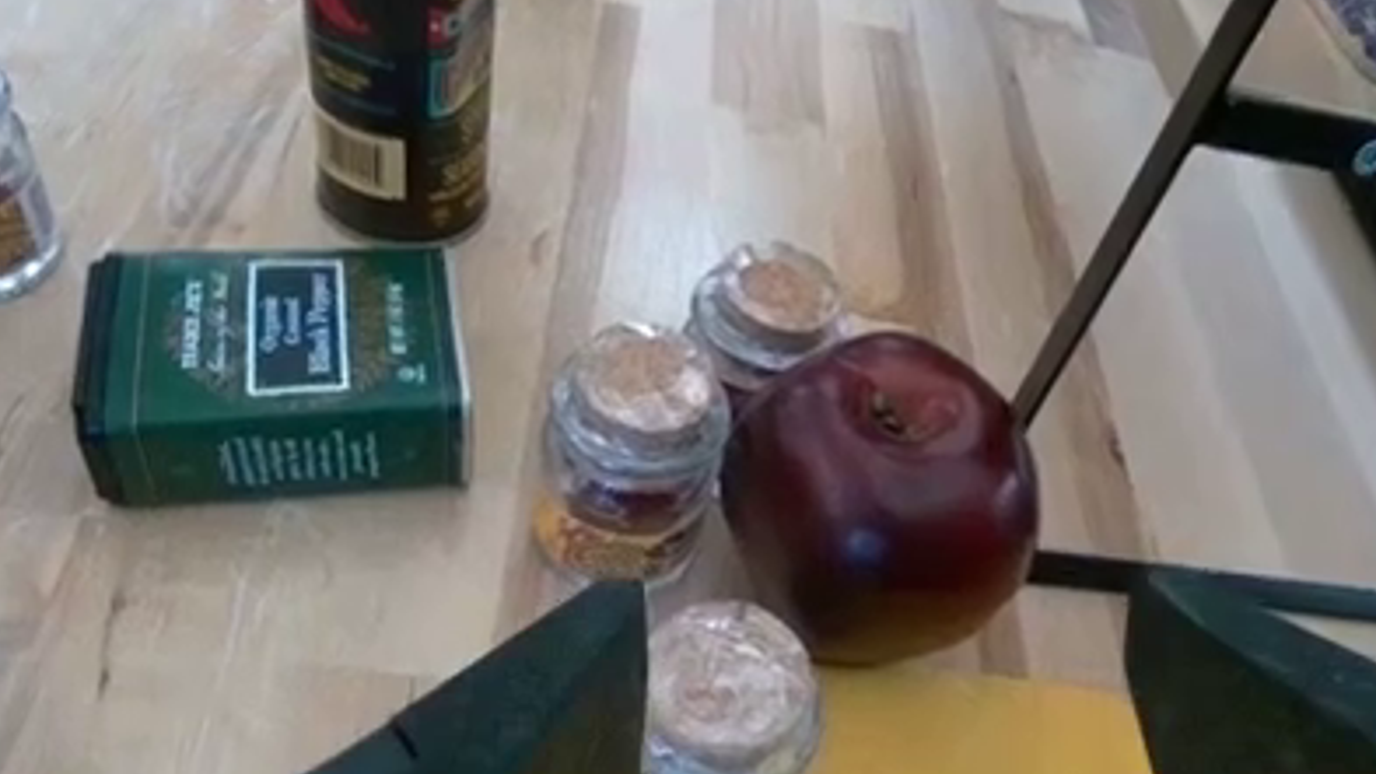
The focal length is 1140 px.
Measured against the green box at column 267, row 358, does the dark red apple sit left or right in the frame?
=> right
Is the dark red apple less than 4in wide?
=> yes
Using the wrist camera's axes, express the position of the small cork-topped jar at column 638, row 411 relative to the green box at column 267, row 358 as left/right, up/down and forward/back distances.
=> 3.4in right / 0.5in down / 0.7in back
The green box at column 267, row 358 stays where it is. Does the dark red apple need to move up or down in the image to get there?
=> up
